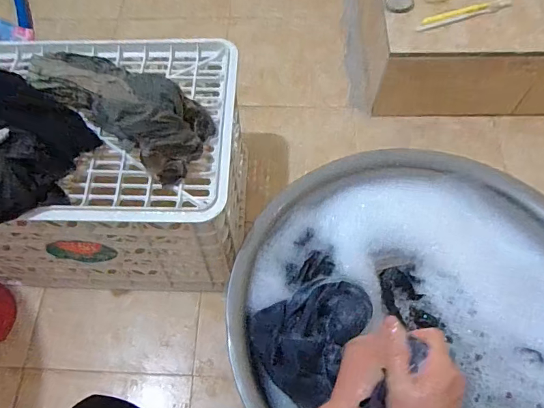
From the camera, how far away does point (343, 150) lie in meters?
0.91

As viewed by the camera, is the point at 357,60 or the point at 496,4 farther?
the point at 357,60

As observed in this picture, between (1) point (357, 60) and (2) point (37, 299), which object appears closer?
(2) point (37, 299)

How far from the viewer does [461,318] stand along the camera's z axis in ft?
2.05

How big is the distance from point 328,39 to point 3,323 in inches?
38.38

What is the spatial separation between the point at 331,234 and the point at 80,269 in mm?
442

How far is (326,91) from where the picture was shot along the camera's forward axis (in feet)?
3.37

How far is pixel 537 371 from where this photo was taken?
1.925ft

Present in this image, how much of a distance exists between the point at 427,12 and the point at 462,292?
1.809ft

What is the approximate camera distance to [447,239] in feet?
2.20

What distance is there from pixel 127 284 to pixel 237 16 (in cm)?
78.2

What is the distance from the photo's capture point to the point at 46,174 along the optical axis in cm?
54.3

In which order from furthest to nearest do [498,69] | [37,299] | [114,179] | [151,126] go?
1. [498,69]
2. [37,299]
3. [114,179]
4. [151,126]

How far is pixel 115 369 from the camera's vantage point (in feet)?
2.27

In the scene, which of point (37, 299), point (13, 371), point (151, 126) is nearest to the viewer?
point (151, 126)

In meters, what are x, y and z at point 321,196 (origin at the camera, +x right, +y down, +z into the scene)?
(0.079, -0.010, 0.697)

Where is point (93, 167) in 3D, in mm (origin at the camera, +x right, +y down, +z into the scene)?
(-254, -50, 584)

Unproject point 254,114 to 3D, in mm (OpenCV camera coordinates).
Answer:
(-44, -199, 977)

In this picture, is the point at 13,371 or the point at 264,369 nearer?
the point at 264,369

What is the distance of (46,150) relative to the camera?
1.789 ft

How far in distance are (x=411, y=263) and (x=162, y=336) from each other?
17.45 inches

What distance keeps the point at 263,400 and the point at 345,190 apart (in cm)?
35.6

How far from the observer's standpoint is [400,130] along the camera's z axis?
0.93m
